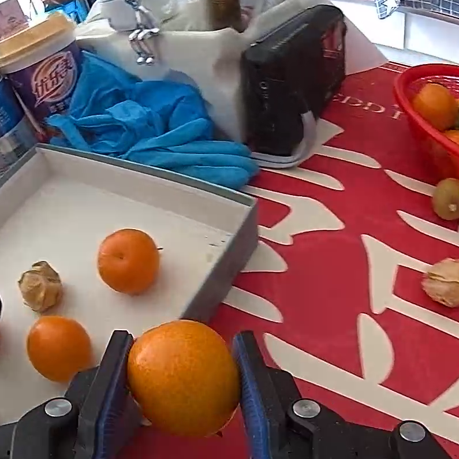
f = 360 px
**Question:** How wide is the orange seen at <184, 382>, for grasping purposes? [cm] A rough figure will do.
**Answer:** 3 cm

